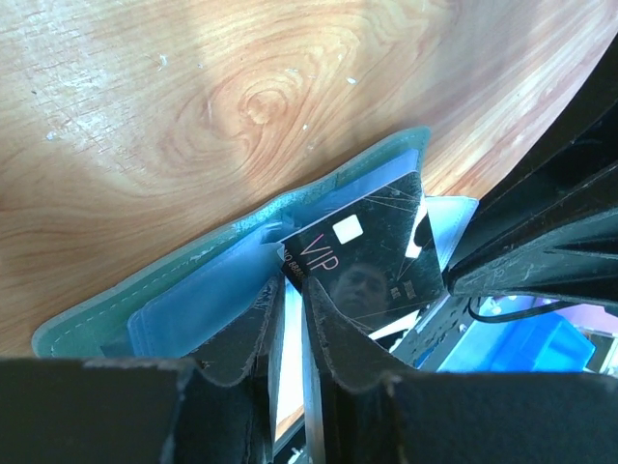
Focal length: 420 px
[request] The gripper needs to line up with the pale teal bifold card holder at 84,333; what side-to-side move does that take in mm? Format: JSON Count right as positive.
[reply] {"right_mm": -50}
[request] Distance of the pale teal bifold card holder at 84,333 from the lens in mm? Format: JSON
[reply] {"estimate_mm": 101}
